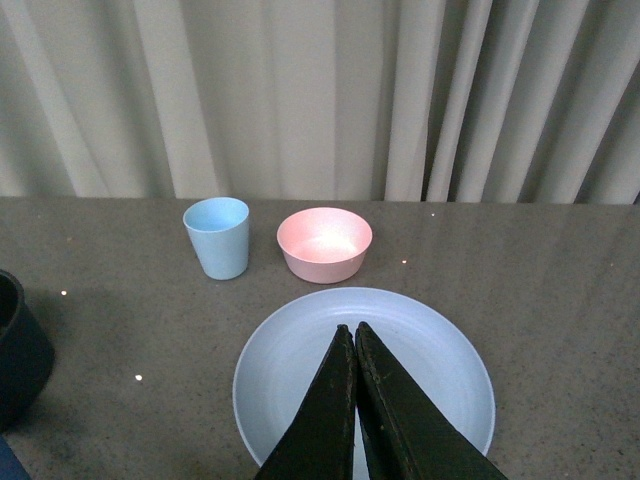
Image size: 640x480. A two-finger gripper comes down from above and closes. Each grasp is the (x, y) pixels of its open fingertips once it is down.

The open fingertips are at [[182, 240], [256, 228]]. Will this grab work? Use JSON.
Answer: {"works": true}

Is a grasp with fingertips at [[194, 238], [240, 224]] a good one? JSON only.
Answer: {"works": false, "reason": "too_narrow"}

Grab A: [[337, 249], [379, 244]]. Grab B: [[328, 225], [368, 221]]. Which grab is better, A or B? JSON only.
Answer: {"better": "A", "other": "finger_hits_object"}

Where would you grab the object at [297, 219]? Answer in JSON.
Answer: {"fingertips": [[338, 250], [384, 246]]}

